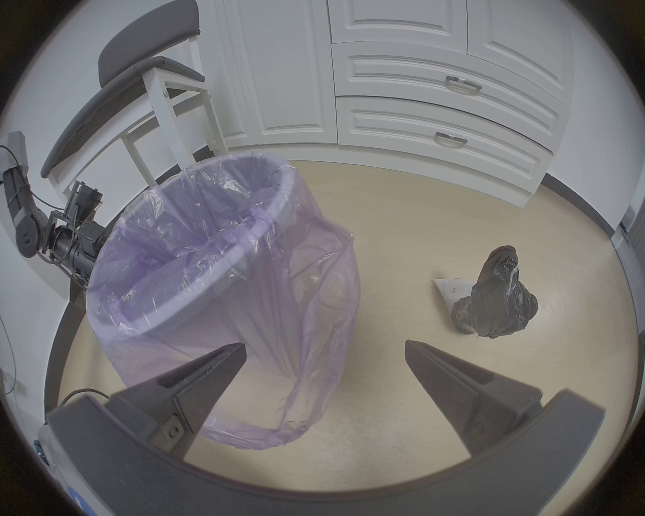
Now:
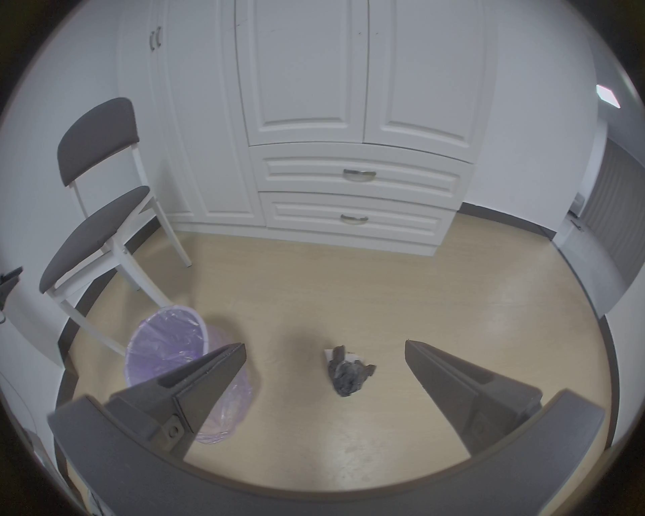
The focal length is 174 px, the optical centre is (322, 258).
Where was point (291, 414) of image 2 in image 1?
[385, 378]
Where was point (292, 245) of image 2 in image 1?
[366, 169]
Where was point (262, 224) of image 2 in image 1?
[332, 141]
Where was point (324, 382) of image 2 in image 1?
[435, 328]
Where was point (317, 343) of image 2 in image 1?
[421, 273]
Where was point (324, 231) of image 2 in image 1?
[411, 153]
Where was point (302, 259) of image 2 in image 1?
[382, 182]
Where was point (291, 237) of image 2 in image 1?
[366, 161]
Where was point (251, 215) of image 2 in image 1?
[320, 129]
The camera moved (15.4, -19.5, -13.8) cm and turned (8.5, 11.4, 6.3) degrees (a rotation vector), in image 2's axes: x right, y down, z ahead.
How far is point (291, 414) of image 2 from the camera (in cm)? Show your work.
Same point in image 1: (385, 378)
Lens distortion: too large to triangulate
Estimated depth ≈ 35.3 cm
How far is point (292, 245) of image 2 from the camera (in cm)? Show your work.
Same point in image 1: (366, 169)
Lens distortion: too large to triangulate
Estimated depth ≈ 82.7 cm
